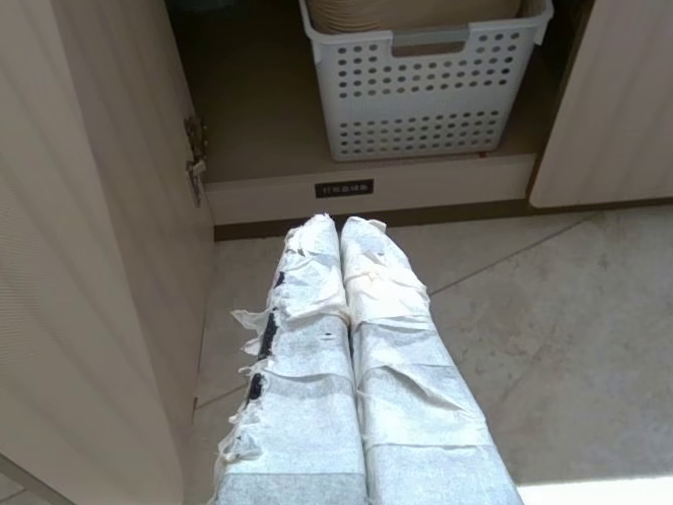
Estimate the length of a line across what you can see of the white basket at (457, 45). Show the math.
True size ≈ 24.6 cm
Edge pixels: (318, 76), (545, 27)
Size in the image = √((545 - 318)² + (76 - 27)²) = 232 px
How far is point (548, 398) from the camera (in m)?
0.754
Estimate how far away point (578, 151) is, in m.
0.752
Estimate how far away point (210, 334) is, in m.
0.836
